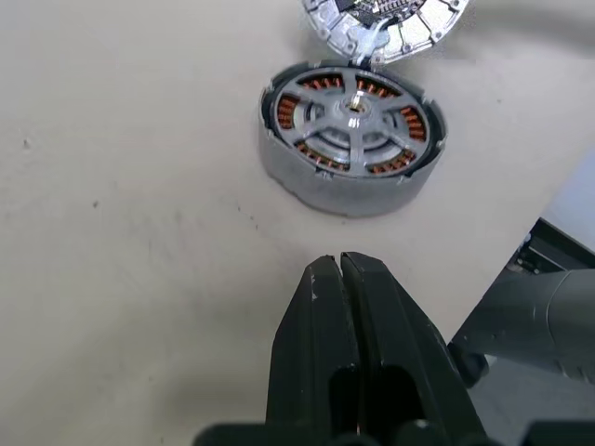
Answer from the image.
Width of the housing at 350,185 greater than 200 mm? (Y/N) N
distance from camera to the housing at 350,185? roughly 15 cm
